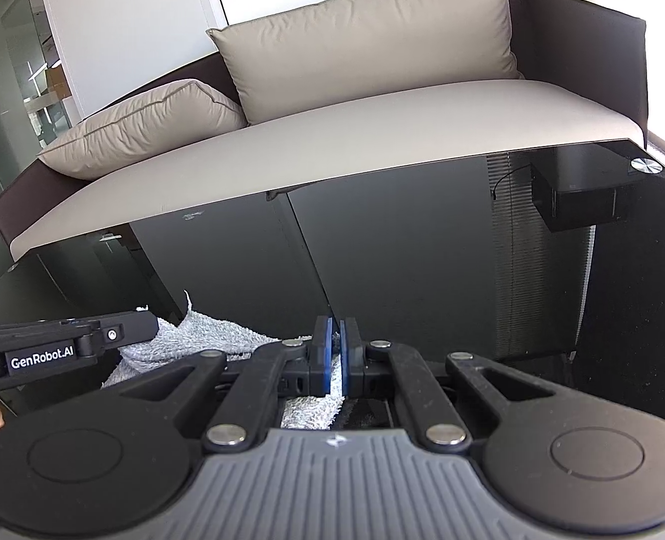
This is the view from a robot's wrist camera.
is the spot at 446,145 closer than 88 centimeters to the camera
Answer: Yes
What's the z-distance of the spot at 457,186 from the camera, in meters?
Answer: Around 0.364 meters
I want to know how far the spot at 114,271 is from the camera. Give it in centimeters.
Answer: Around 44.8 centimeters
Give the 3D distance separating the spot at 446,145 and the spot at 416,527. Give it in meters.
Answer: Around 0.708 meters
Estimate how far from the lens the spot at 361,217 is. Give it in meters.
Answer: Around 0.372 meters
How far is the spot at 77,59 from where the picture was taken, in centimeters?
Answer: Around 145.9 centimeters
